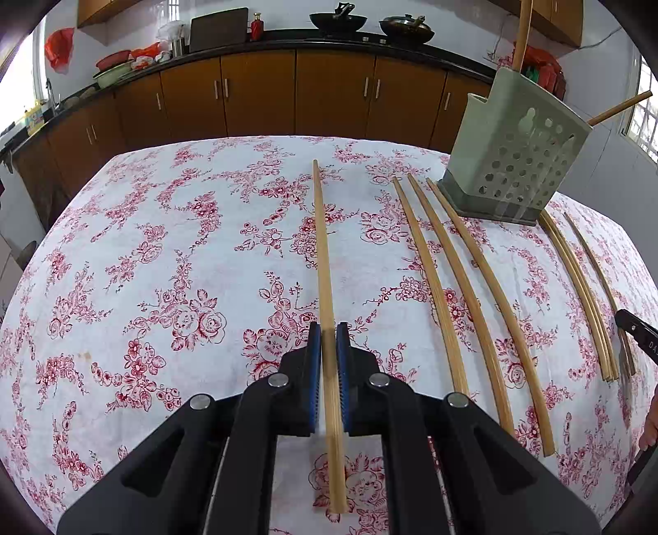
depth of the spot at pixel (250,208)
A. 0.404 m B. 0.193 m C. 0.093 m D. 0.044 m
B
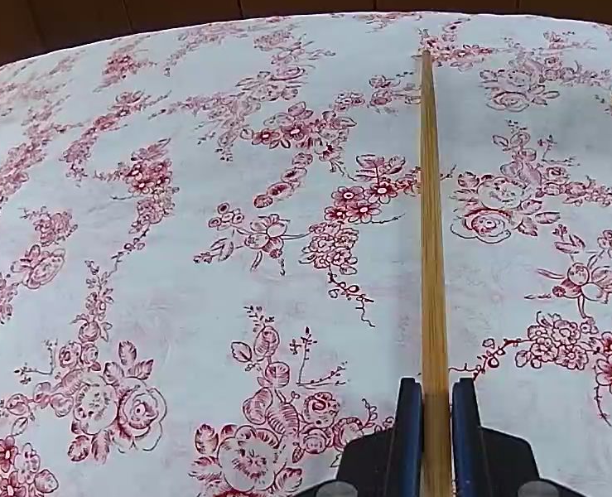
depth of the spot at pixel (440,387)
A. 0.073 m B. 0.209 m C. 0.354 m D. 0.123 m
D
